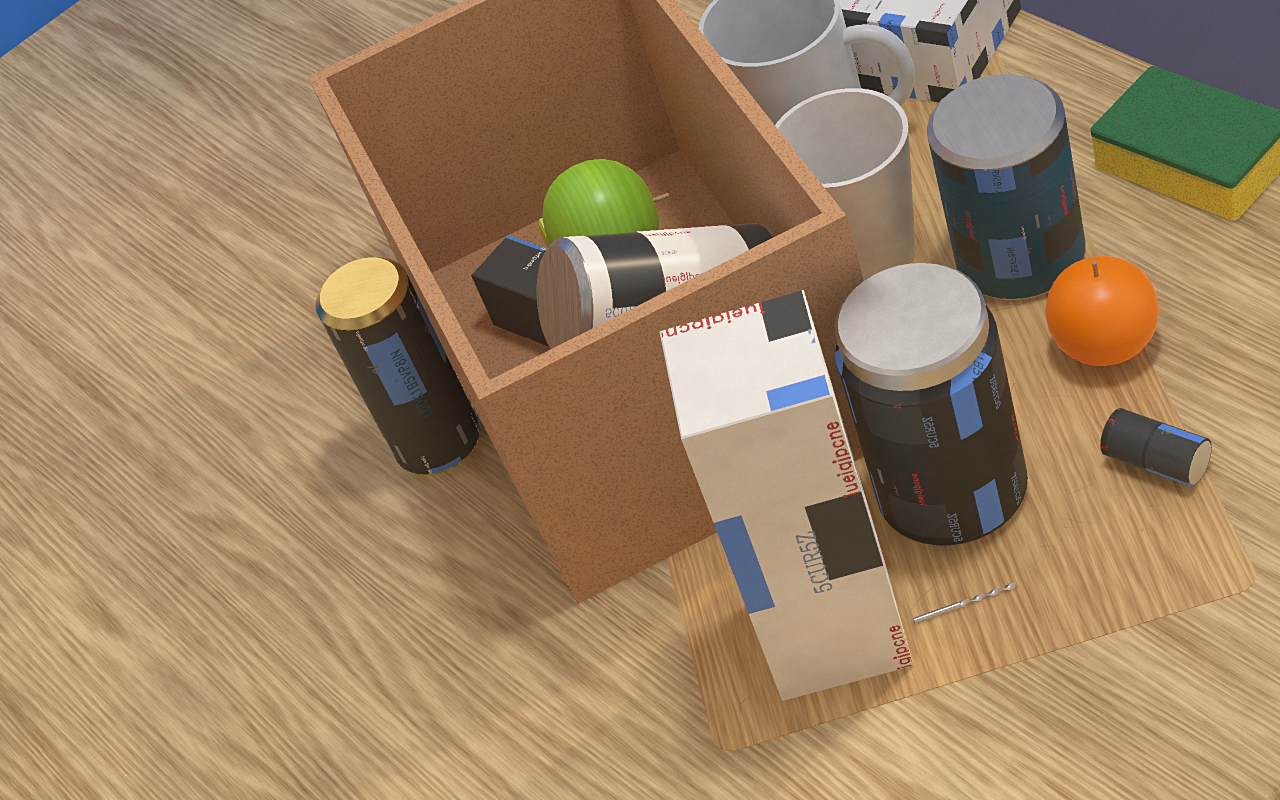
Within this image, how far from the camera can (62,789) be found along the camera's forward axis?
118.3cm

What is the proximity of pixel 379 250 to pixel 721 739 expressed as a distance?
46.0 cm

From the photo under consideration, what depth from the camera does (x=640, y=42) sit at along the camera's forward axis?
52.08 inches

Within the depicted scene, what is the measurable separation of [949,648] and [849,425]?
0.459 feet

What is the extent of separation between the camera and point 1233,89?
5.566ft

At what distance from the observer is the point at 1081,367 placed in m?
1.189

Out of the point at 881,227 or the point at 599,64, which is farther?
the point at 599,64

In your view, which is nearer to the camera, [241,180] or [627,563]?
[627,563]

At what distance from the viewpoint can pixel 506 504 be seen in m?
1.234

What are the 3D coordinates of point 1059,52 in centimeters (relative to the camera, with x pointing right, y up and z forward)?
(26.1, 21.6, 136.0)

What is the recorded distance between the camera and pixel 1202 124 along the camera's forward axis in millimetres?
1241

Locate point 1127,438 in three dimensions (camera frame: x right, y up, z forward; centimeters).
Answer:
(24.9, -2.0, 112.0)

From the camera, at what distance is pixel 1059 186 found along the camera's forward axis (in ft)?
3.871

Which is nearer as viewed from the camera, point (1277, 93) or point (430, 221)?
point (430, 221)

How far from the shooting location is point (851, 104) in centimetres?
124.6

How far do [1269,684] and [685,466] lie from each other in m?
0.309

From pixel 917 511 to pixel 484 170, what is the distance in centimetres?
38.2

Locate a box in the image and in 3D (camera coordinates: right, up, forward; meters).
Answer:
(785,493), at (0.065, -0.042, 0.983)
